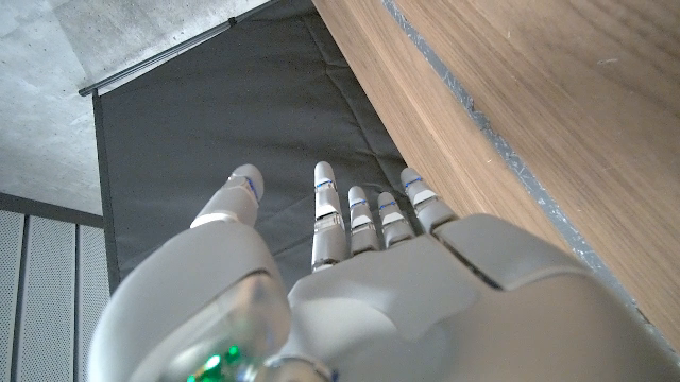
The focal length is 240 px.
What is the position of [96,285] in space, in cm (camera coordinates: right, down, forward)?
(-111.9, 38.2, 110.8)

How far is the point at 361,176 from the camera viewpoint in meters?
0.553

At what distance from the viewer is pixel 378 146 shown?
22.15 inches

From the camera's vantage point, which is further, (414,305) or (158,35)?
(158,35)

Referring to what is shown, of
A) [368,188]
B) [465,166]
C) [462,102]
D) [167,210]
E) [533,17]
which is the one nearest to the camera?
[533,17]

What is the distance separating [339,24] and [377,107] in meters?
0.201

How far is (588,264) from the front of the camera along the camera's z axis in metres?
0.195

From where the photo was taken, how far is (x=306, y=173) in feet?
1.928

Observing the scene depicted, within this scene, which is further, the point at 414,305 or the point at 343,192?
the point at 343,192

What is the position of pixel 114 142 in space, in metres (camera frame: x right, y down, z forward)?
(-0.676, -0.154, 0.724)

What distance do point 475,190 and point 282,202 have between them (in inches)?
16.35

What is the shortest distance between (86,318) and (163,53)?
3.576 feet

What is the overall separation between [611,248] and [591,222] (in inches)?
0.78

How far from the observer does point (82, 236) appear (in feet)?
3.789

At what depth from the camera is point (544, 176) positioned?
0.200 metres

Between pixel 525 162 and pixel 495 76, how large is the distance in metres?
0.075

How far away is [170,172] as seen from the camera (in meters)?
0.662

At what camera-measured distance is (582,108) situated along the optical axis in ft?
0.495

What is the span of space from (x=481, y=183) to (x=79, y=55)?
1.147 metres

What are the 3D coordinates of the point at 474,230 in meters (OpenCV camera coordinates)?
(0.042, 0.009, 0.071)

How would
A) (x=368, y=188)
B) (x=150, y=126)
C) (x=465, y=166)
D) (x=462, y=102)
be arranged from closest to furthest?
(x=462, y=102)
(x=465, y=166)
(x=368, y=188)
(x=150, y=126)

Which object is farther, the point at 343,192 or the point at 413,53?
the point at 343,192

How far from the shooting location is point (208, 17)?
0.795 m
